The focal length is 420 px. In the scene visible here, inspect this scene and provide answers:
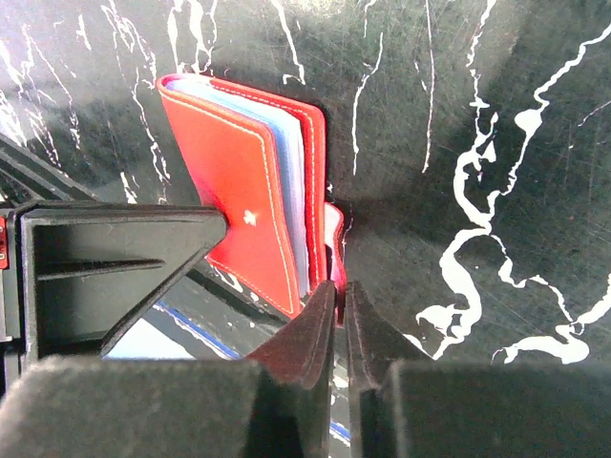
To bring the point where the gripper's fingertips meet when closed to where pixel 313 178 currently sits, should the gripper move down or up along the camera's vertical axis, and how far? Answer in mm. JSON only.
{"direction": "up", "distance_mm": 40}

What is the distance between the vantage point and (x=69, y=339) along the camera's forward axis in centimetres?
18.0

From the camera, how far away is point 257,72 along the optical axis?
16.5cm

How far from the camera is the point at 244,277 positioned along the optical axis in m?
0.226

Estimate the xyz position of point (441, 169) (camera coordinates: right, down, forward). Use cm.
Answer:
(4.7, -2.1, 14.0)

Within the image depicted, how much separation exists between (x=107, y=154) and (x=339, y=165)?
0.591ft

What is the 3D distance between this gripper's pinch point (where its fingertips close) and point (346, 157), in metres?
0.051

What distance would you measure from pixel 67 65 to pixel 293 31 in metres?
0.165

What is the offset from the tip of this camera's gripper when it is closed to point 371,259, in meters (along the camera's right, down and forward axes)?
(0.017, -0.007, 0.037)

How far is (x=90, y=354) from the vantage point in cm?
18.0

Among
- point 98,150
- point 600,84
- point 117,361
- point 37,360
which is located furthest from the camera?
point 98,150

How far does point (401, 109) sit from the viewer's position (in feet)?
0.449

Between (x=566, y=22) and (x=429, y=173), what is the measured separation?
0.060 metres

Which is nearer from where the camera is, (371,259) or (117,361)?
(117,361)

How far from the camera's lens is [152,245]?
0.189m

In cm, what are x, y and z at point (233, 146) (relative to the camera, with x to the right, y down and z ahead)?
(-2.7, -3.2, 16.3)

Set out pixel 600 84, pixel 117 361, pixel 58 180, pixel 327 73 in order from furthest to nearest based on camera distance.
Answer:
1. pixel 58 180
2. pixel 327 73
3. pixel 600 84
4. pixel 117 361

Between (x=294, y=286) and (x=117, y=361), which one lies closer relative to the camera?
(x=117, y=361)

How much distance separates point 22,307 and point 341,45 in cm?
15.4

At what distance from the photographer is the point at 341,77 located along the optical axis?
0.144m

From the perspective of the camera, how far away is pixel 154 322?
413 millimetres

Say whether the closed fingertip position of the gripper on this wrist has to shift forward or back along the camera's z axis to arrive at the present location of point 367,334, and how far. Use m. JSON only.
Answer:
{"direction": "back", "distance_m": 0.058}

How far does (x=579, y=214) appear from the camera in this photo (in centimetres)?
11.9

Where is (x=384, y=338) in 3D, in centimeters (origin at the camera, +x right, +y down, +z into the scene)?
(1.7, 2.4, 8.9)

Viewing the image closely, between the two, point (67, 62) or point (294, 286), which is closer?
point (294, 286)

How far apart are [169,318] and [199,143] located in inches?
9.43

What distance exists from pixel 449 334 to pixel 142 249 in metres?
0.142
